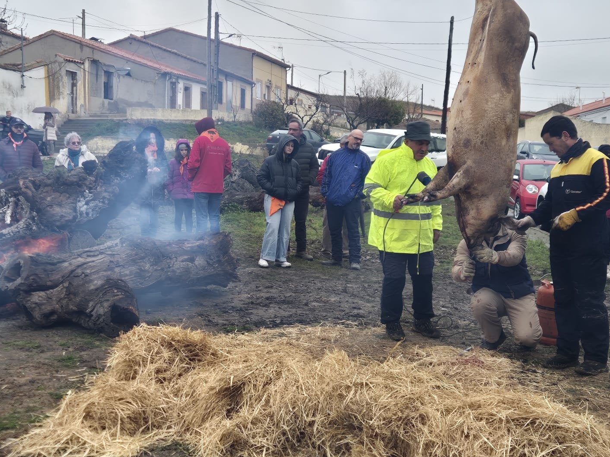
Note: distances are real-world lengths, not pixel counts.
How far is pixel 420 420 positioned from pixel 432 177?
329cm

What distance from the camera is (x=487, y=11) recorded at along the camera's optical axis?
17.2 ft

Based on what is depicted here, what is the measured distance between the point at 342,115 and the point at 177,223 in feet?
135

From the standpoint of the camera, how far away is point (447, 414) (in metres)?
3.47

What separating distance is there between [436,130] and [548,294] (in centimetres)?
3976

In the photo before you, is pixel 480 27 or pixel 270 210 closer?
pixel 480 27

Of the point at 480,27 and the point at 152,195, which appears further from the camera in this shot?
the point at 152,195

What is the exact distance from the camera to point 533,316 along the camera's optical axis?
222 inches

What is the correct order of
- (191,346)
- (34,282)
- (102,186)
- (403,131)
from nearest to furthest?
(191,346) < (34,282) < (102,186) < (403,131)

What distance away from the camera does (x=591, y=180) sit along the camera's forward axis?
5174 millimetres

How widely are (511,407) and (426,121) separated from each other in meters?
3.04

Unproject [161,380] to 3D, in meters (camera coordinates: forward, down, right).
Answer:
(4.29, 1.02, -0.96)

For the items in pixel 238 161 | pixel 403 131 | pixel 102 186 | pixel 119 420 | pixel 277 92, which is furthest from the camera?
pixel 277 92

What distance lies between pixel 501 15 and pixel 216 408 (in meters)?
3.66

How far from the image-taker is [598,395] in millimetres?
4814

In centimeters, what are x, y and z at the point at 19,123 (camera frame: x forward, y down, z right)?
(1011, -165, -450)

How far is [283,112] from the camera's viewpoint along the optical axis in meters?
37.5

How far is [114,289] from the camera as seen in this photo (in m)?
5.96

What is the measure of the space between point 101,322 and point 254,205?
9186 mm

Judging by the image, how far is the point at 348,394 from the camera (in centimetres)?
372

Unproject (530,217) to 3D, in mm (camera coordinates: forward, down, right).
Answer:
(5497, -93, 1912)

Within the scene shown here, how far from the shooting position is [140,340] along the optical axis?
4489mm

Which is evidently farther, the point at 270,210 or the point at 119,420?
the point at 270,210
